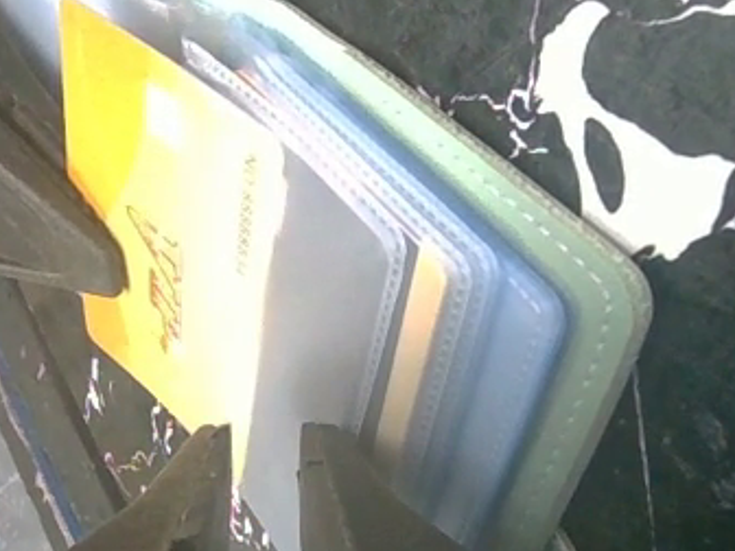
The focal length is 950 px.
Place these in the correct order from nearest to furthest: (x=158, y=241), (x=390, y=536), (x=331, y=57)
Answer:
(x=390, y=536) < (x=331, y=57) < (x=158, y=241)

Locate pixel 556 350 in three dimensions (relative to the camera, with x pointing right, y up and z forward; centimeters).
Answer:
(2.1, -0.9, 10.8)

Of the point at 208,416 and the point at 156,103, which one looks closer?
the point at 156,103

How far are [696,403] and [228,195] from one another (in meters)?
0.076

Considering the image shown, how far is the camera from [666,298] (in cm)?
10.4

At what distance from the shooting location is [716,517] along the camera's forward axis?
106mm

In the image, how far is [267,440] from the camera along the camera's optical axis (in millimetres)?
164

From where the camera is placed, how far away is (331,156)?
127 mm

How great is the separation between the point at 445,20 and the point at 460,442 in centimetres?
5.3

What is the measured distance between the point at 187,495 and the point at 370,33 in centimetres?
6.7

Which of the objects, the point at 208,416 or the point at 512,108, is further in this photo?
the point at 208,416

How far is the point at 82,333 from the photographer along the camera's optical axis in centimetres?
29.3

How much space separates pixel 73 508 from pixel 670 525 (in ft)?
1.094

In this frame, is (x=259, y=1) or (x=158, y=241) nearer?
(x=259, y=1)

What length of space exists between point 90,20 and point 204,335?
0.189 ft

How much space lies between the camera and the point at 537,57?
4.29 inches

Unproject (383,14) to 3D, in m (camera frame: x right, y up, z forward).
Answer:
(0.002, 0.034, 0.128)

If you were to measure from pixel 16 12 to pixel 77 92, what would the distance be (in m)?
0.029

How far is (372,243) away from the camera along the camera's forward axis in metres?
0.125

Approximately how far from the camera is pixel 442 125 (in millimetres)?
119

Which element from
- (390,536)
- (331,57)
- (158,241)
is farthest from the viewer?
(158,241)

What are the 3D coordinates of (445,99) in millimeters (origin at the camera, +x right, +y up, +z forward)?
(9, 22, 123)

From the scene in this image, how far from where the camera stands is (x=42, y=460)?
0.409 metres
